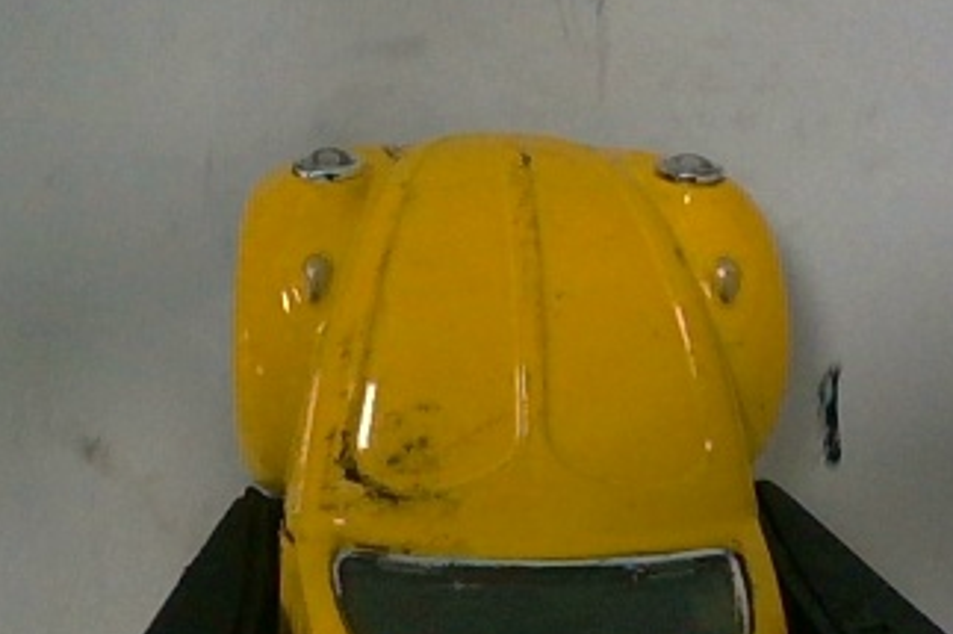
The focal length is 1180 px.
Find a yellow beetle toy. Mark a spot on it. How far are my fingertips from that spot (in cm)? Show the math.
Where the fingertips would meet: pixel (447, 525), depth ~ 10.0 cm
Yellow beetle toy: pixel (517, 429), depth ~ 8.5 cm
Forward = object depth - fingertip depth = 8.5 - 10.0 = -1.5 cm
Right of the fingertips ~ 0.4 cm
Down from the fingertips ~ -1.0 cm
Straight-line distance = sqrt(forward**2 + right**2 + down**2) = sqrt((-1.5)**2 + 0.4**2 + (-1.0)**2) = 1.8 cm
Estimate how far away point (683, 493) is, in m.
0.085
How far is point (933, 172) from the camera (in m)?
0.121
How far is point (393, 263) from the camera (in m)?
0.090
